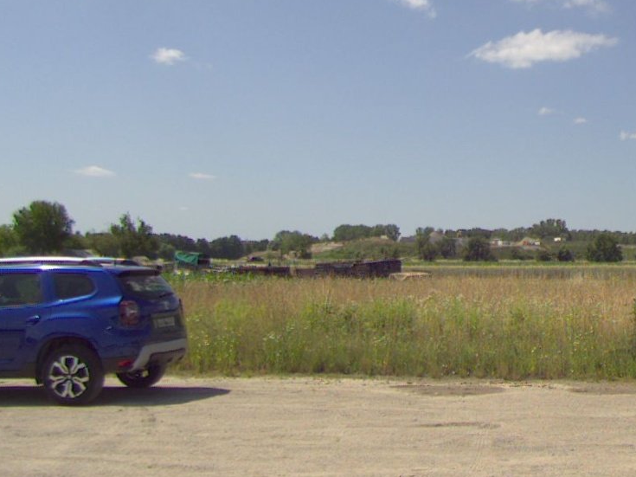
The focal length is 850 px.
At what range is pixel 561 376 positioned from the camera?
11.5 meters

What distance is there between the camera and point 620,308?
14295 mm

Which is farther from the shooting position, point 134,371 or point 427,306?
point 427,306

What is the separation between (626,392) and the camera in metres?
9.74

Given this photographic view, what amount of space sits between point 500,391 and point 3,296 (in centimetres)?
594

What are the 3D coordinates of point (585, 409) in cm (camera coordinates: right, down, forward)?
(285, 177, 876)

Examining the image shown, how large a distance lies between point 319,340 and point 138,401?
4.32 metres

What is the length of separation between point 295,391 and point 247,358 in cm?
306

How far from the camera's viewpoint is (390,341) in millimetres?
13469

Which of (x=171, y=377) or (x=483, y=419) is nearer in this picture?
(x=483, y=419)

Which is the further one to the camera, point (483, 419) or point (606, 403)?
point (606, 403)

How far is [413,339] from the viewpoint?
1352 cm

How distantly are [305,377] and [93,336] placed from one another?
2757mm

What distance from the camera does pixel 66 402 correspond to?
1000 cm

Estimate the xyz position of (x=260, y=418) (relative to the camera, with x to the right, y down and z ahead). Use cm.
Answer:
(-53, 171, 869)

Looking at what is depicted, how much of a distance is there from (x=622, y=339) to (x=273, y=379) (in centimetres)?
516

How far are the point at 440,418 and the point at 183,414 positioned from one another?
8.36 ft

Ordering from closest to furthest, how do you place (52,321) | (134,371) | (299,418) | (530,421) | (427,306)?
(530,421) < (299,418) < (52,321) < (134,371) < (427,306)

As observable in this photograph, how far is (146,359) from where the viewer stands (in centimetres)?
1217

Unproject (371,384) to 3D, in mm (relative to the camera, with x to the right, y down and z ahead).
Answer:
(700, 1800, 10998)

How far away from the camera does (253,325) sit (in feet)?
47.1

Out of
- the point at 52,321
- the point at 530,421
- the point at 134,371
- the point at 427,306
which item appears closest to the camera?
the point at 530,421

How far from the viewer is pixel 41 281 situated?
11061 millimetres
